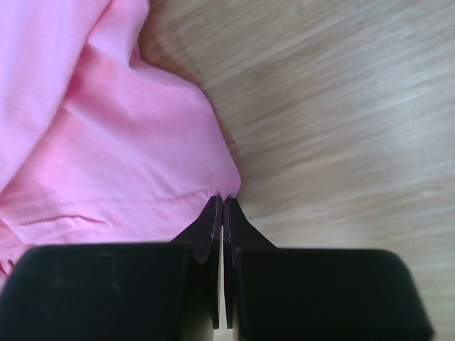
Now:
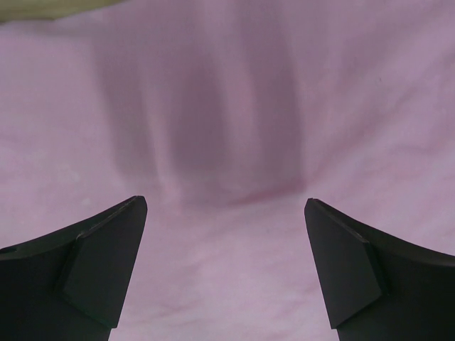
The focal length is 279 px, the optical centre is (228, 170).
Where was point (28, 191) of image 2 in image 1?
out of view
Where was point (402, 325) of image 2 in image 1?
on the gripper
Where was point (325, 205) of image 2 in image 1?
on the gripper
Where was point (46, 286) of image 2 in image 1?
on the gripper
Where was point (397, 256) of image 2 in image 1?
on the gripper
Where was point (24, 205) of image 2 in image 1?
out of view
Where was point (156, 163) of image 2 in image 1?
out of view
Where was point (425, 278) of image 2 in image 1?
on the gripper
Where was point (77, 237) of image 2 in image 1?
on the gripper
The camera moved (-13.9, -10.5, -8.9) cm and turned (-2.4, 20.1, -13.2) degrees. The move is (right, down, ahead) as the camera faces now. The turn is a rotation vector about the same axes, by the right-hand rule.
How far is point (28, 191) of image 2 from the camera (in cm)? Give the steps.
Same point in image 1: out of view, so can't triangulate
Depth ≈ 19.9 cm
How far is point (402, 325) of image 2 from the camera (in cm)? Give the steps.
Same point in image 1: it moves with the camera, so can't triangulate
Depth ≈ 7.0 cm
